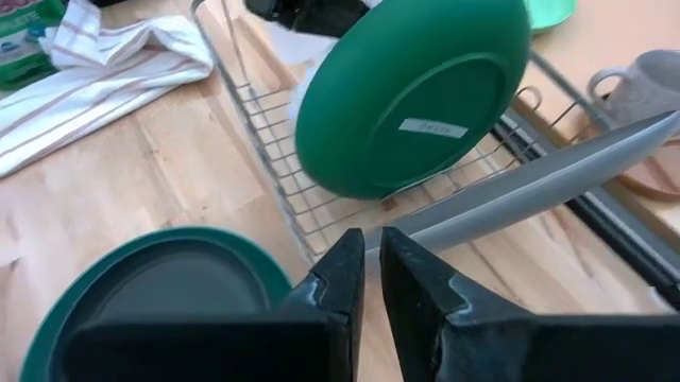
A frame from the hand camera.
To center the dark green plate @ 189,270 on the gripper's axis, what sideways and vertical motion is required?

I'd say 0.167 meters left and 0.144 meters down.

How far does the arm still need to advance before the fingertips are even with the dark green plate @ 189,270?

About 0.210 meters.

